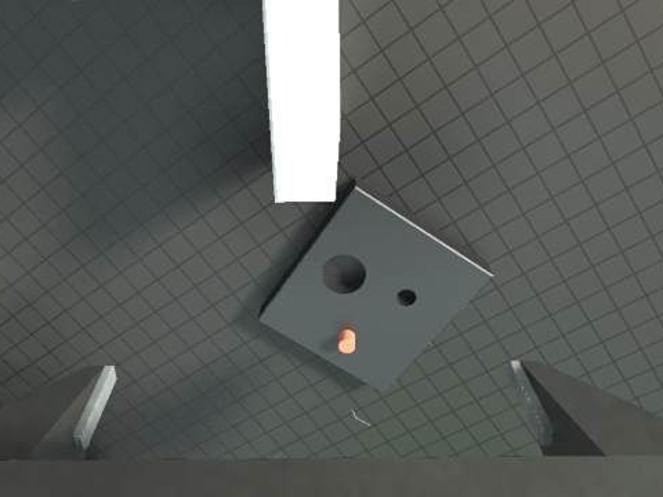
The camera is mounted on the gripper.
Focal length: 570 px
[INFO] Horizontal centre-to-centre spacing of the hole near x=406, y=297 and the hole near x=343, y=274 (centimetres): 2.3cm
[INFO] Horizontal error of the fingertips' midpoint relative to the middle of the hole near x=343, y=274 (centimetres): 0.9cm
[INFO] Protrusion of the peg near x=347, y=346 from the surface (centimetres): 0.6cm
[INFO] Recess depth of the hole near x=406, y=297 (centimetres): 0.6cm
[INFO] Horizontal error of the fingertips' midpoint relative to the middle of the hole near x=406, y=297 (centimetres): 3.3cm
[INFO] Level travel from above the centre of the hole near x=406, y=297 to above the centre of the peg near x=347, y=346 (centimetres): 2.6cm
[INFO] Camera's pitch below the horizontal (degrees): 65°
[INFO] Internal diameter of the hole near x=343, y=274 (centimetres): 1.5cm
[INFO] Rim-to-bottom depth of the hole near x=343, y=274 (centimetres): 0.8cm
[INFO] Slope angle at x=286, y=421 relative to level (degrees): 0°
